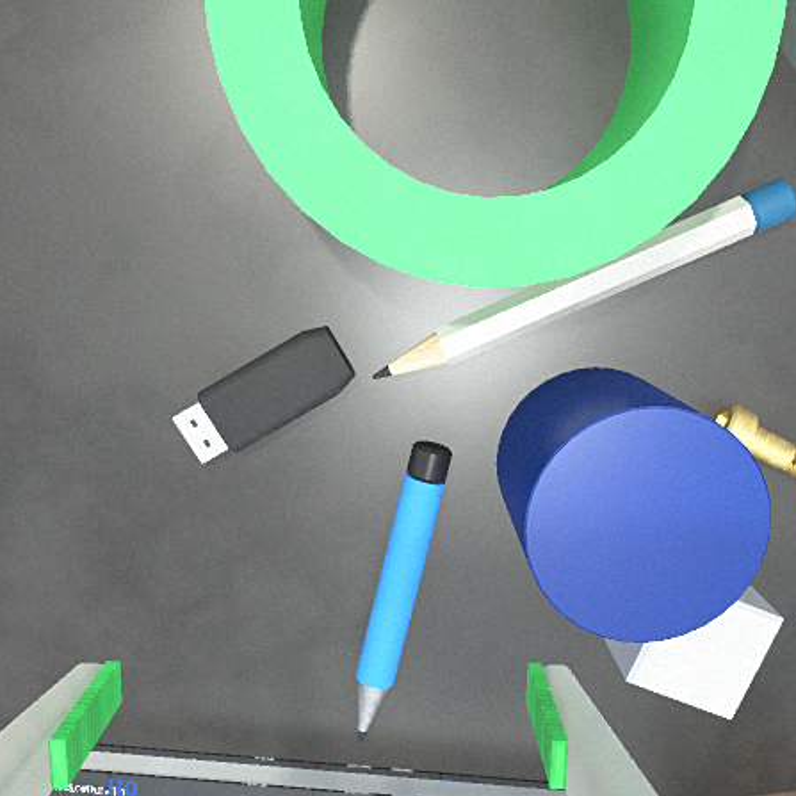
Own-frame vertical TCP shift toward the pencil at pixel (601,280):
Up.
the roll of tape at pixel (519,239) along-axis offset from the gripper tips:
6.3 cm.
in-plane offset from the gripper's centerline to the cylinder:
Right: 5.9 cm, up: 0.9 cm.
fingers to the pencil at pixel (601,280) forward along the tool axis:
10.2 cm.
in-hand camera vertical offset from the gripper axis to the plug:
Up: 2.6 cm.
the pen at pixel (399,577) distance from fingertips:
10.5 cm.
gripper approach distance the cylinder:
5.6 cm.
the pencil at pixel (601,280) left-right relation to gripper:
Right.
